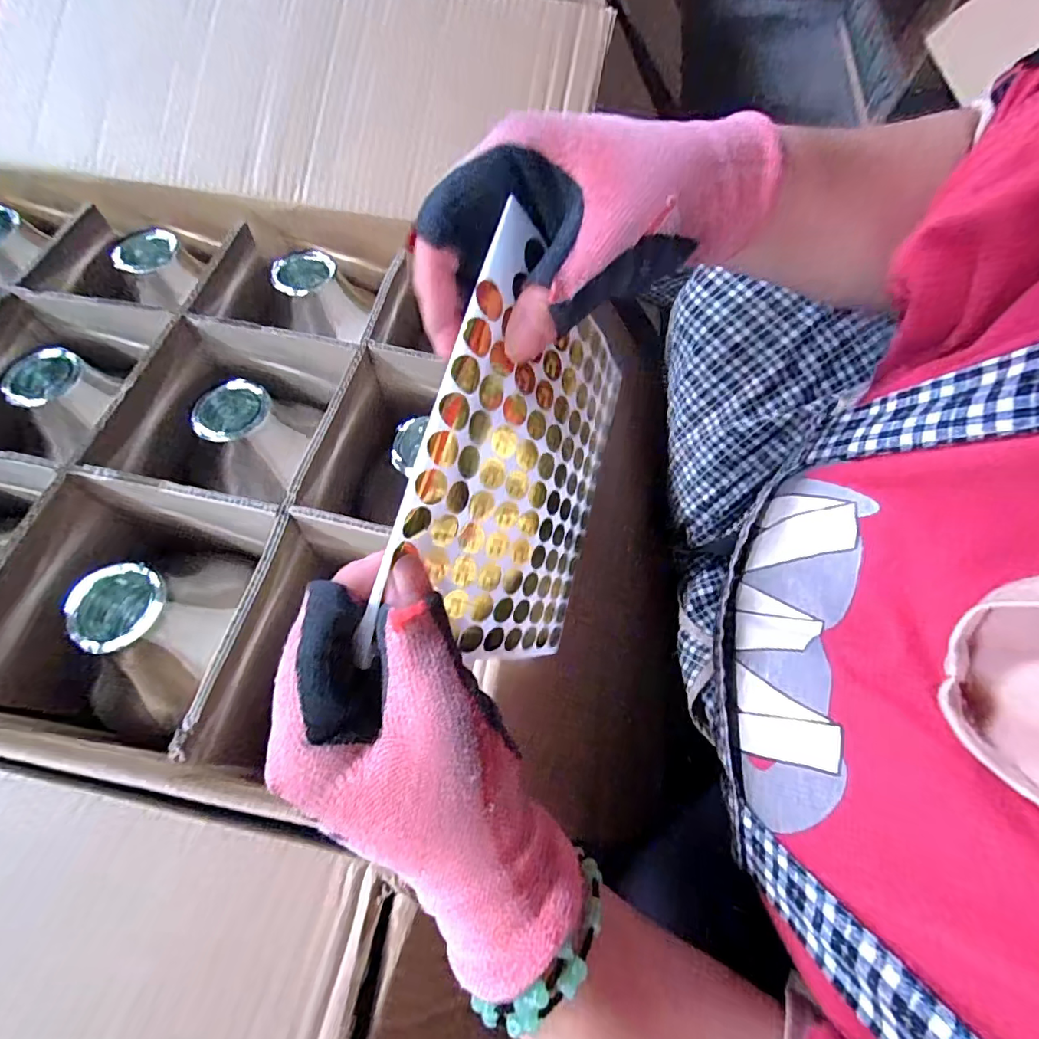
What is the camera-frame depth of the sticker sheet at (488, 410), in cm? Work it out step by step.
Opposite edges: (515, 199), (359, 667)
Physical span across the view ≈ 21.4 cm
Span in pixels = √((515 − 359)² + (667 − 199)²) = 493 px
Focal length ≈ 500 px
Distance = focal length × physical span / span in pixels = 500 × 21.4 / 493 = 21.7 cm
